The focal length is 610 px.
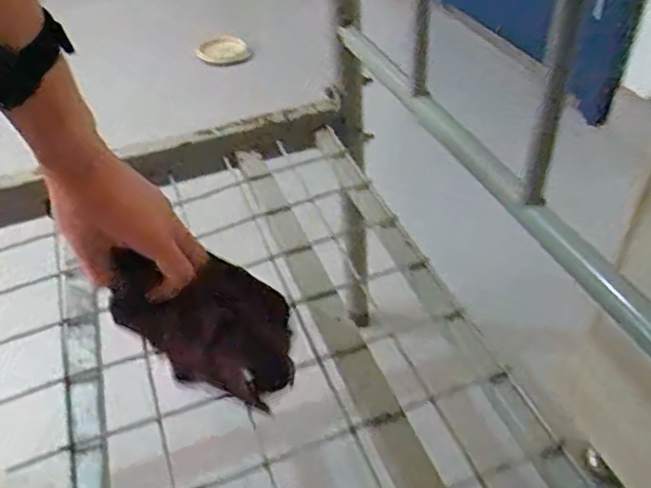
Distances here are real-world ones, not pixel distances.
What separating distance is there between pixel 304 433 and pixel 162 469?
0.328ft

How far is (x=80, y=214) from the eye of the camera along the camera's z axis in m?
0.46

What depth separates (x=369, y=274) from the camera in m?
0.54

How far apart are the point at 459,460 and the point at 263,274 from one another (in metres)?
0.23

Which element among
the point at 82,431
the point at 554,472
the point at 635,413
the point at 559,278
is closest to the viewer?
the point at 554,472

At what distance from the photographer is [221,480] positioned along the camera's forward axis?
406 millimetres

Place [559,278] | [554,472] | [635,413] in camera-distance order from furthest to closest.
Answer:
[559,278]
[635,413]
[554,472]

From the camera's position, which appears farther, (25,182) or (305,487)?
(25,182)

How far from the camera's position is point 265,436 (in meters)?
0.43

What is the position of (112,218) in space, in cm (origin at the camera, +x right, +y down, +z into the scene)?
(-16.2, -1.9, 46.2)

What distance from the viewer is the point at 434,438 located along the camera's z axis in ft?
1.36

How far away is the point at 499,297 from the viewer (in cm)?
89.6

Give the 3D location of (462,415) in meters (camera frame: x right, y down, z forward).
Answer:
(0.096, 0.120, 0.427)

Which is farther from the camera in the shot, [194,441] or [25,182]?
[25,182]

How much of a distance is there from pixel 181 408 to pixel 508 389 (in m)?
0.24

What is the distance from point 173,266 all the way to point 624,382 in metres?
0.49

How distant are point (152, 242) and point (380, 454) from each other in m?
0.23

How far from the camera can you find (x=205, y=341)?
481 millimetres

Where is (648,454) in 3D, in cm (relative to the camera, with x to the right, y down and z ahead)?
(33.3, 21.7, 62.9)

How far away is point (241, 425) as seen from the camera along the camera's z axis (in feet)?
1.43

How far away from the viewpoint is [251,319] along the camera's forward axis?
499 mm

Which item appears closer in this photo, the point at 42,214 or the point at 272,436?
the point at 272,436

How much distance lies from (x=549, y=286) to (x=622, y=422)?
0.25 metres
